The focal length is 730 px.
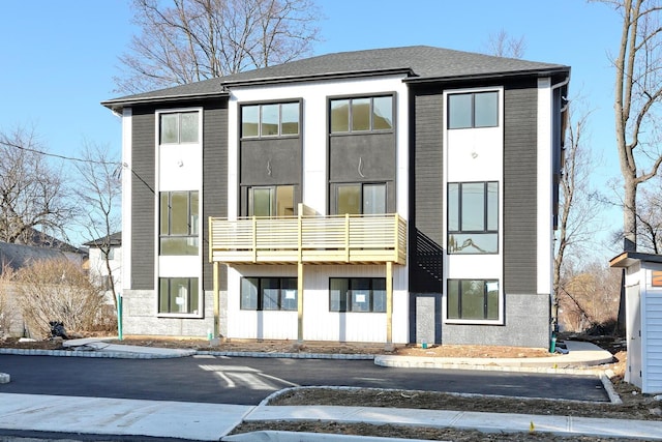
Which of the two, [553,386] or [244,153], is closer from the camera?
[553,386]

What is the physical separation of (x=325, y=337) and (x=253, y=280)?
3.26m

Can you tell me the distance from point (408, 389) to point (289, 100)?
14.1m

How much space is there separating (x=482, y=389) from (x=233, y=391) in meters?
4.63

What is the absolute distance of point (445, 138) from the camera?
2391cm

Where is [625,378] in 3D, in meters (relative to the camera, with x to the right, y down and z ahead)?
(6.02, 3.22, 15.02)

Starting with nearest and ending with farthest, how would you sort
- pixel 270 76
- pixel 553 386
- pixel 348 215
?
pixel 553 386, pixel 348 215, pixel 270 76

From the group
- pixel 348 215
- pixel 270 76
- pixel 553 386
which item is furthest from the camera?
pixel 270 76

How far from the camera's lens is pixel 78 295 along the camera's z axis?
2683 centimetres

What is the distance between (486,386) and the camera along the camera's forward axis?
14.2 metres

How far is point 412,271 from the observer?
24.0 m

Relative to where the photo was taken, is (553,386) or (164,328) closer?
(553,386)

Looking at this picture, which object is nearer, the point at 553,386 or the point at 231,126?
the point at 553,386

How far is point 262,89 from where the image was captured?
25.5 meters

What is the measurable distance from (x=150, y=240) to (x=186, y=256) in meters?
1.58

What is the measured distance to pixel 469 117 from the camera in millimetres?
23797

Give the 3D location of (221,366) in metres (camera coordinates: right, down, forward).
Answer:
(-2.64, 3.53, 17.78)

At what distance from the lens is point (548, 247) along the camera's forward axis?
74.3 ft

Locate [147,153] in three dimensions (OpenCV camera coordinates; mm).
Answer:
(-6796, -2489, 27188)

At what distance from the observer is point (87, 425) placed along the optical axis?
10.0m

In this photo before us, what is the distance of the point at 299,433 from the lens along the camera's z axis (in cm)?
925

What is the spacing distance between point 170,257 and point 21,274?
17.1 ft

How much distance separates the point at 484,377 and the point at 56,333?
15.4 metres
